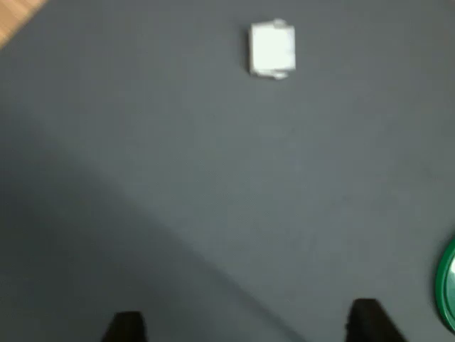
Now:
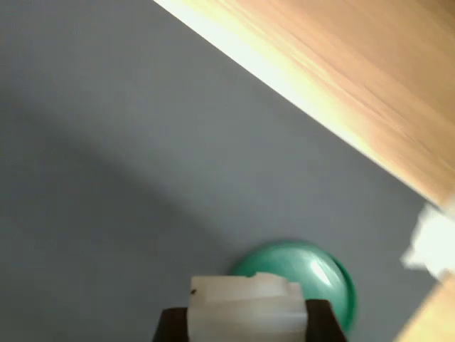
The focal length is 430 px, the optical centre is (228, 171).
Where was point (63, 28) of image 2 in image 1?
out of view
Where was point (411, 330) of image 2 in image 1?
out of view
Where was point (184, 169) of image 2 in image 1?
[423, 132]
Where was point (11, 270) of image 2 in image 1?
[247, 210]
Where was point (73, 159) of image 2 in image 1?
[324, 105]
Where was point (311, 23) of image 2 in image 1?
out of view
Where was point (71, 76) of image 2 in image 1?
[337, 22]
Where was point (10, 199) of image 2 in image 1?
[259, 137]
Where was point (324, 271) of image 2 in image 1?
out of view
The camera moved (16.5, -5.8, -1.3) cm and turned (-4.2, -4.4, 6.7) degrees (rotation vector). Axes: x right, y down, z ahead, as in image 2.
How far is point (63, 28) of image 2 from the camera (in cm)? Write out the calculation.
In image 1: out of view, so can't triangulate
Depth by eye ≈ 25.4 cm
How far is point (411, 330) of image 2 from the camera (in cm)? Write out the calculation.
In image 1: out of view, so can't triangulate
Depth by eye ≈ 30.4 cm
